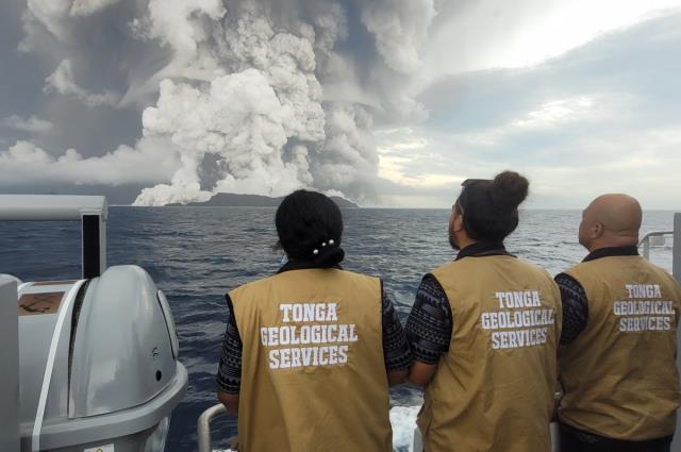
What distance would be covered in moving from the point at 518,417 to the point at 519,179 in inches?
34.5

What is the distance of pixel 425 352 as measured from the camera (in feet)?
5.04

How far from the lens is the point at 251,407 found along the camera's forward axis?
1369mm

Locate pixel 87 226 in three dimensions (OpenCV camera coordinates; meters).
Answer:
(-1.39, 0.00, 2.27)

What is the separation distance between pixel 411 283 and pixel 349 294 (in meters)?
18.7

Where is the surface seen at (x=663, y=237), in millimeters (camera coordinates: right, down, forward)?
(2608, 95, 3334)

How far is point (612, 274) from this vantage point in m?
1.75

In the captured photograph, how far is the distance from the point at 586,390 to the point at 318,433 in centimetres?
120

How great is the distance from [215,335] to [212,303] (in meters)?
4.99

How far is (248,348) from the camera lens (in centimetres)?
133

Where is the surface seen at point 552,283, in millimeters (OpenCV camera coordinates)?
(848, 229, 1648)

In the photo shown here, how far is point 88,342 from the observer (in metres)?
1.56

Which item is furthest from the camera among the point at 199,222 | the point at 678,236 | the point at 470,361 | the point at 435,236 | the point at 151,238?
the point at 199,222

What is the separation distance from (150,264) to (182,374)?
87.7 feet

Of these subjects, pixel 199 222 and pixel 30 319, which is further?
pixel 199 222

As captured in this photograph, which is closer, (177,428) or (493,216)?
(493,216)

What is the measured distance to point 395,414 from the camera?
5.62m

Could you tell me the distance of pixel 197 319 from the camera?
12.7 m

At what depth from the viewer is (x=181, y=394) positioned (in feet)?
6.09

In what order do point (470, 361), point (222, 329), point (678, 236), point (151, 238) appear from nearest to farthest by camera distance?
point (470, 361)
point (678, 236)
point (222, 329)
point (151, 238)

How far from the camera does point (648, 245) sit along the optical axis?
10.7ft

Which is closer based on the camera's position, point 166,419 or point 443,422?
point 443,422

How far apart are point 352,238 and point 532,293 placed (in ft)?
135
